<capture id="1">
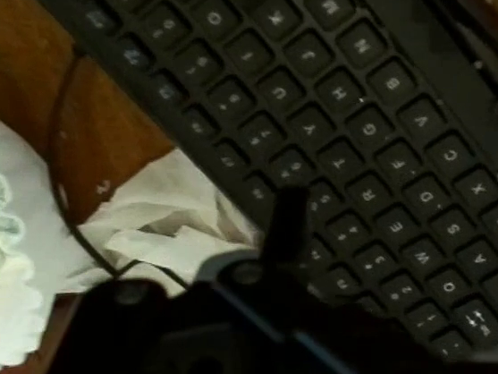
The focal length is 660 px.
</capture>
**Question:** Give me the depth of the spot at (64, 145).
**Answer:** 0.337 m

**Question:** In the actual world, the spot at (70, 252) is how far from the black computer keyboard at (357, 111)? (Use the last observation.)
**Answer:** 0.163 m

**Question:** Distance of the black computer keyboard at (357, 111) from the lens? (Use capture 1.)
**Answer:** 0.258 m

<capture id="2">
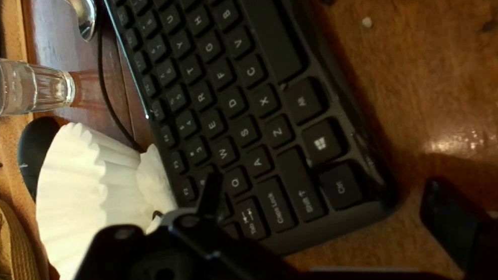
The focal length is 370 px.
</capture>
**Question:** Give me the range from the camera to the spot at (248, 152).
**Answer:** 0.207 m

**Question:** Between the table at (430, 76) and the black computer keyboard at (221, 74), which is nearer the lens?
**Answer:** the table

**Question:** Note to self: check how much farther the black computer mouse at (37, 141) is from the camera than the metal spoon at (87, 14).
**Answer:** 0.052 m

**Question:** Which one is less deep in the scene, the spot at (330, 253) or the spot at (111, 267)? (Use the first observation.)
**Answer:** the spot at (330, 253)

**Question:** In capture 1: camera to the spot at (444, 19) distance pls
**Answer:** 0.229 m

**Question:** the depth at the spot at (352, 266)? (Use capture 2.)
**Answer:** 0.201 m

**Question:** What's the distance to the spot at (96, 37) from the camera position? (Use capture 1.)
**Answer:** 0.274 m

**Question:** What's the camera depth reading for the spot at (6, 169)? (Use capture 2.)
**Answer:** 0.468 m

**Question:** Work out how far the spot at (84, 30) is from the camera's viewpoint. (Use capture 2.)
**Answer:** 0.325 m

